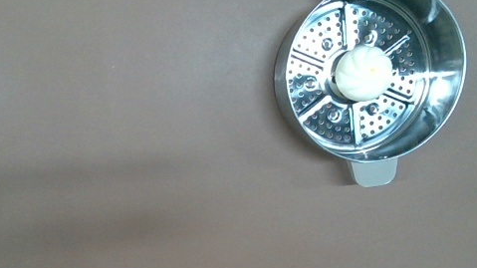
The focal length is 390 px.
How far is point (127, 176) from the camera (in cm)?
61.6
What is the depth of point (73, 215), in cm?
62.8
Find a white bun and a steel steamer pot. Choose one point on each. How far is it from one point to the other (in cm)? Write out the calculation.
White bun: at (362, 72), depth ≈ 53.8 cm
Steel steamer pot: at (440, 33), depth ≈ 52.7 cm
Gap in the image plane ≈ 11.6 cm
Depth gap = 53.8 − 52.7 = 1.1 cm
Distance = √(gap in the image plane² + depth gap²) = √(11.6² + 1.1²) = 11.7 cm
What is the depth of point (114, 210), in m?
0.63
